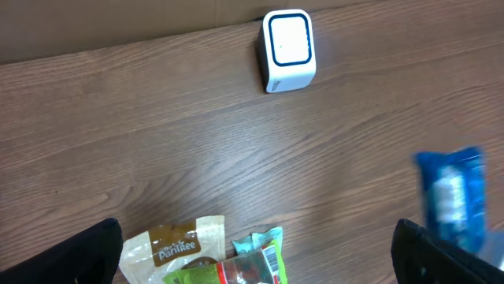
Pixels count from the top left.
- gripper centering move for the white box-shaped scanner: 5.6 cm to the right; 2.1 cm up.
- required lateral move for the blue packet at (452, 170): Right.
- forward end effector travel left to the blue packet at (452, 170): 13.0 cm.
